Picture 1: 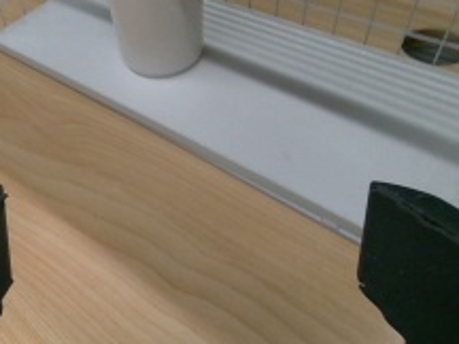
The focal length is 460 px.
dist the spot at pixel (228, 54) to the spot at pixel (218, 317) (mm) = 206
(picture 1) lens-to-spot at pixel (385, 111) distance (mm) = 325
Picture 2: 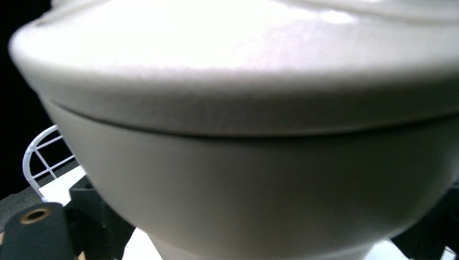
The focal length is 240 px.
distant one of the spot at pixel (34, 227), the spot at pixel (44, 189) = spot at pixel (44, 189)
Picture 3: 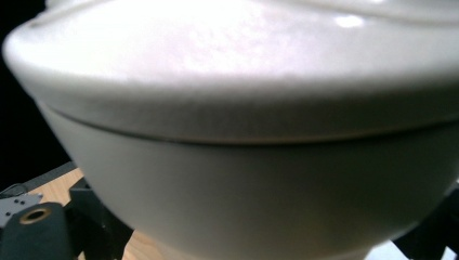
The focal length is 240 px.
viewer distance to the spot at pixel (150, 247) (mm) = 385
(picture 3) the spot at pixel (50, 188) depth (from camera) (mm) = 499
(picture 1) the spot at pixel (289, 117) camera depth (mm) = 320
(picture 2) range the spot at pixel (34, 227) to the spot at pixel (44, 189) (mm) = 209
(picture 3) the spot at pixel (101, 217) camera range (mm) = 74
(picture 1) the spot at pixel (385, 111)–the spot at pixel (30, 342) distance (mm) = 261
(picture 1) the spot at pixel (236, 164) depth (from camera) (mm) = 295
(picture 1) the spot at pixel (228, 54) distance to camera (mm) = 365
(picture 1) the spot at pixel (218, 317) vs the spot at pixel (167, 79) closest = spot at pixel (218, 317)
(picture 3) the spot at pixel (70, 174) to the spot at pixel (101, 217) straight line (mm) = 561
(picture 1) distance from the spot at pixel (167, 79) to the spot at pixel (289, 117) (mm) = 97
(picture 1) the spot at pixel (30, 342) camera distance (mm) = 233
